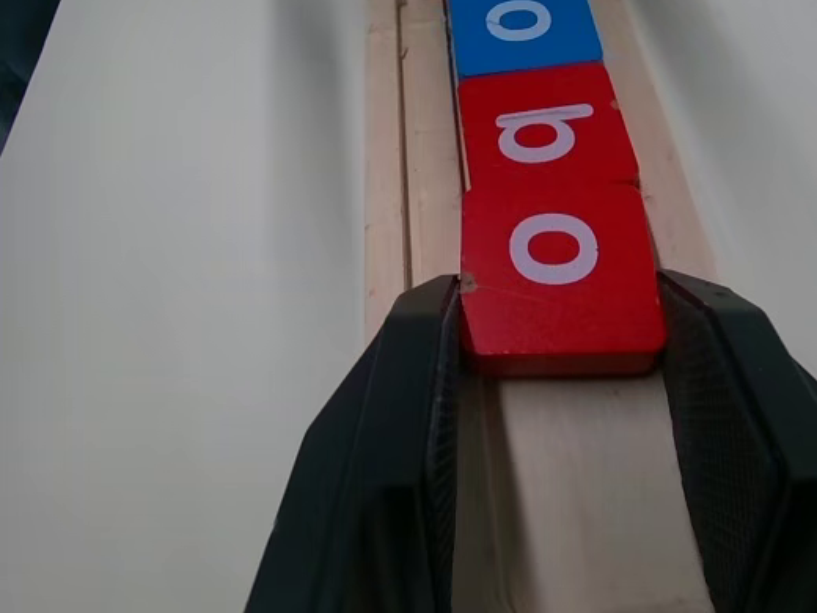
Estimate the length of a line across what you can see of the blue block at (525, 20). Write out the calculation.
True size ≈ 3.0 cm
Edge pixels: (453, 30), (590, 12)
Apparent size = √((590 − 453)² + (30 − 12)²) = 138 px
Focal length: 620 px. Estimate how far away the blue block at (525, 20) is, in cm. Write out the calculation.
Depth = focal length × true size / apparent size = 620 × 3.0 / 138 = 13.5 cm
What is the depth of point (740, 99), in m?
0.144
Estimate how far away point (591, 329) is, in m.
0.088
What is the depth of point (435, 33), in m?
0.149
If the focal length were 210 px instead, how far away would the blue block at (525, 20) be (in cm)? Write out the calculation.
Depth = focal length × true size / apparent size = 210 × 3.0 / 138 = 4.6 cm
